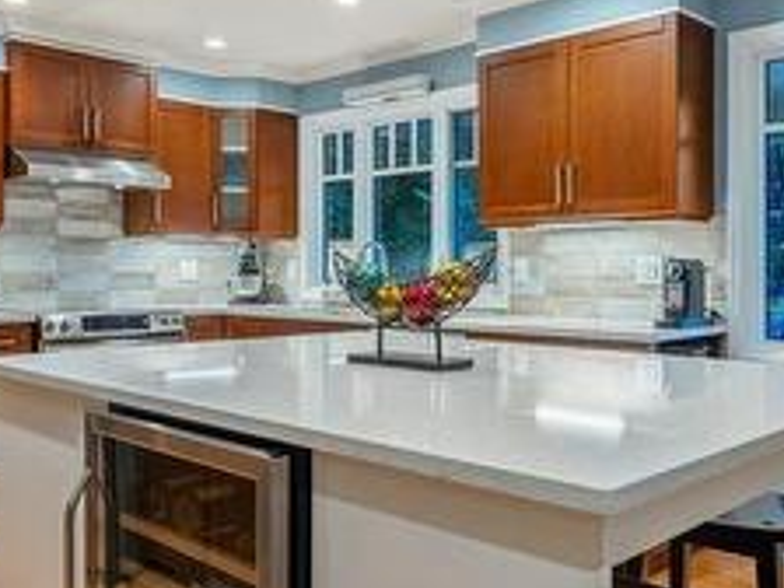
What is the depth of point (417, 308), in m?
2.073
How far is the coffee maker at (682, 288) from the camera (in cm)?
370.5
